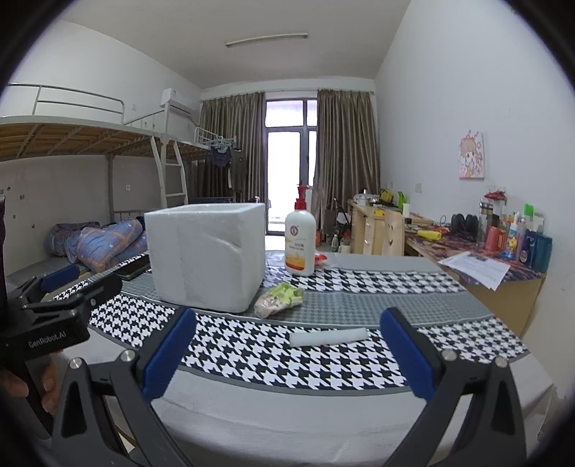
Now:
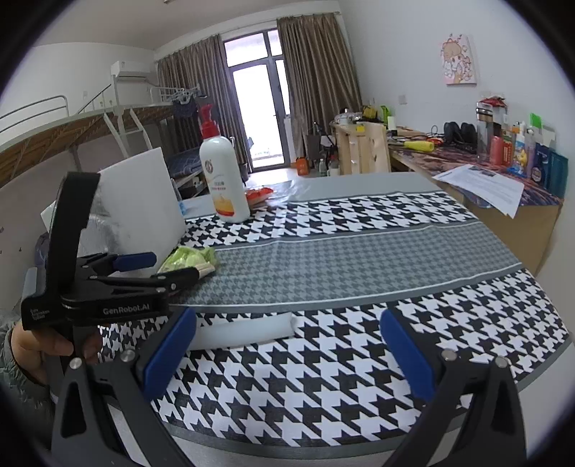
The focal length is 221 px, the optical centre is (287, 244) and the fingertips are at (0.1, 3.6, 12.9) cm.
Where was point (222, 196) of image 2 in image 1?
[298, 255]
